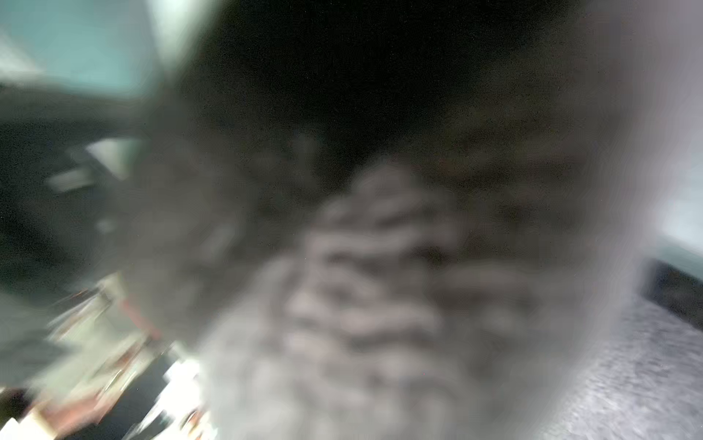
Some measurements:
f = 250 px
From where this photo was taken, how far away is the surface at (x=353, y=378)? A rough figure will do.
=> 6 centimeters
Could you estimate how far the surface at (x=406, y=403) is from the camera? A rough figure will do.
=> 5 centimeters
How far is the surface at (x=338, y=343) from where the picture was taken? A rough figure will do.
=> 4 centimeters
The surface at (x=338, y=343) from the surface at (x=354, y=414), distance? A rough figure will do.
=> 2 centimeters
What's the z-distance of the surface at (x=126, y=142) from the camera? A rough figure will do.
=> 6 centimeters
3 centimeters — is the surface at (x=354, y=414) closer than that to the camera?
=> no
